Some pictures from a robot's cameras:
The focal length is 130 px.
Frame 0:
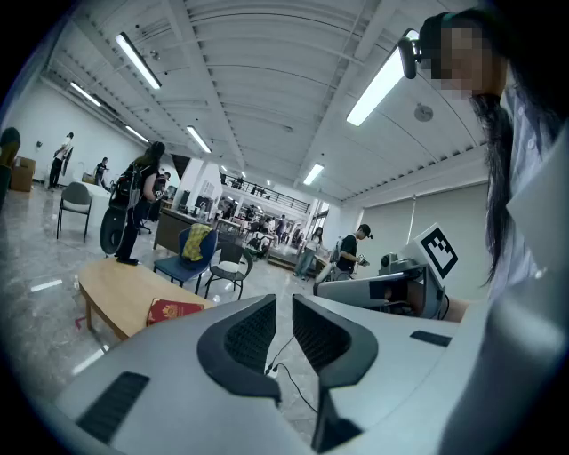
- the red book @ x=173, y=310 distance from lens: 0.49 meters.
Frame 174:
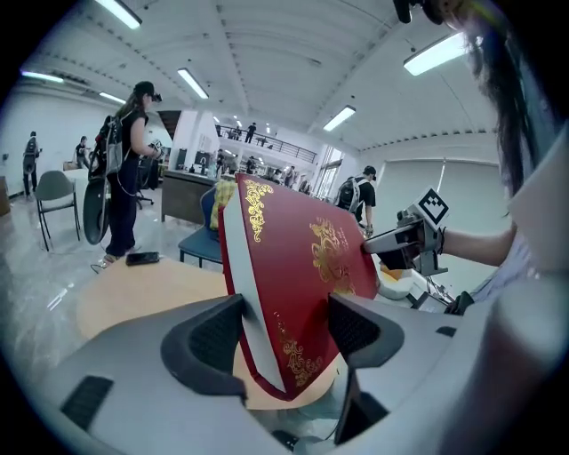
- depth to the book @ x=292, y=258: 0.09 meters.
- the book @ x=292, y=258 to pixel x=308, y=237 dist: 0.02 meters.
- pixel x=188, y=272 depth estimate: 0.54 meters.
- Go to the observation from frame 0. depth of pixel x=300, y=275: 3.47 meters.
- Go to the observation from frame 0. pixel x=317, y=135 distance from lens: 1.96 meters.
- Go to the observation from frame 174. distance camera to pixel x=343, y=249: 0.13 meters.
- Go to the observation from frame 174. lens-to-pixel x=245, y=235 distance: 0.08 meters.
